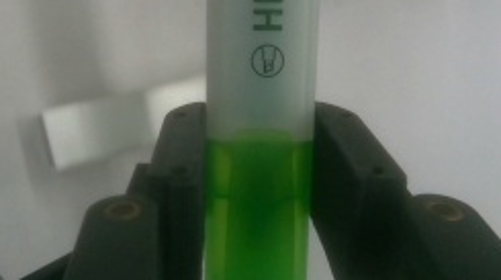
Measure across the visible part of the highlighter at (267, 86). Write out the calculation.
Actual size: about 2.0 cm
Opposite edges: (206, 85), (313, 87)
Apparent size = sqrt((313 - 206)^2 + (87 - 85)^2) = 107 px
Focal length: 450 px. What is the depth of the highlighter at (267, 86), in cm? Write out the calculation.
Distance from the camera = focal length * actual size / apparent size = 450 * 2.0 / 107 = 8.4 cm
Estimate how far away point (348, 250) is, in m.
0.07
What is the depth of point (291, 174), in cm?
8.2
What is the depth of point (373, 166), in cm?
7.3
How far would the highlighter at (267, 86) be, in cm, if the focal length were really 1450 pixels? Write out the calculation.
Distance from the camera = focal length * actual size / apparent size = 1450 * 2.0 / 107 = 27.1 cm
